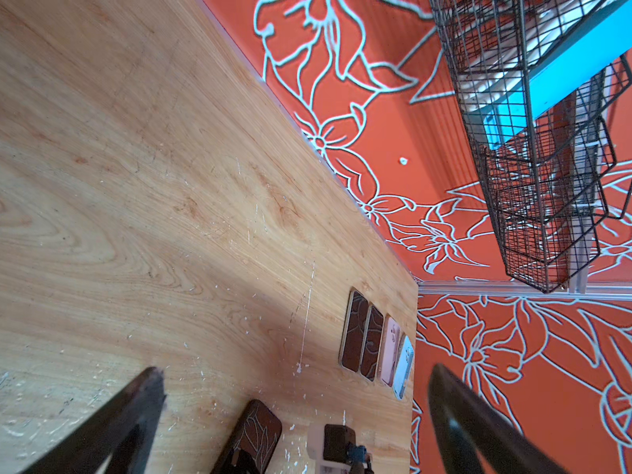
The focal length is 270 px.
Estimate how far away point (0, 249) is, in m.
0.205
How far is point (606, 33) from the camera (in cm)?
23.0
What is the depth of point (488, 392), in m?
0.745
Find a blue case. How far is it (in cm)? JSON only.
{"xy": [404, 367], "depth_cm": 74.3}
